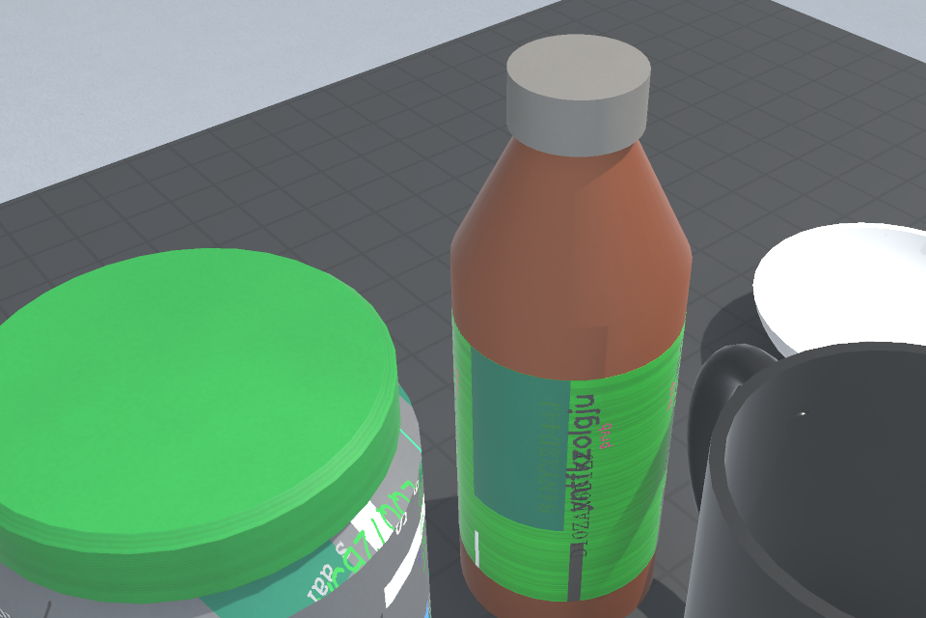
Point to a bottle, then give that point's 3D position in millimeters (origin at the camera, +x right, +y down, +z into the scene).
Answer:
[567,341], at (23, 7, 257)

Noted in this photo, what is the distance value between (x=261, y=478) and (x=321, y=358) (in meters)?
0.028

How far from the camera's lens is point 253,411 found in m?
0.186

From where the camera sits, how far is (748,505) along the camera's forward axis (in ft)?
0.900

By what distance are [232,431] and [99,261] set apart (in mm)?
303

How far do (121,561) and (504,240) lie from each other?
4.63 inches

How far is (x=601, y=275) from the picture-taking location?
0.252 metres

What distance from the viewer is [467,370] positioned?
281mm

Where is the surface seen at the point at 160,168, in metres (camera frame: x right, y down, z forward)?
(-0.132, -0.061, 0.517)

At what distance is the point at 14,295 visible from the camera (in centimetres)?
44.7

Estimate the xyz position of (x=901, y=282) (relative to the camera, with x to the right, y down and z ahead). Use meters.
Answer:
(0.157, -0.010, 0.425)

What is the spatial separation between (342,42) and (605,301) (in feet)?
7.572

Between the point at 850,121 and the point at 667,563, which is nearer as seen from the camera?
the point at 667,563

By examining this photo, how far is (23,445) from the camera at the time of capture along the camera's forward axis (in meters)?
0.181

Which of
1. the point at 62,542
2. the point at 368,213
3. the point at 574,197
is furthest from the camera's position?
the point at 368,213

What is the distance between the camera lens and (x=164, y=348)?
19.8 centimetres

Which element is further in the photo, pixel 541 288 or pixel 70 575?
pixel 541 288

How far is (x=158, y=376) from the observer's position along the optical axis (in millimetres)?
193
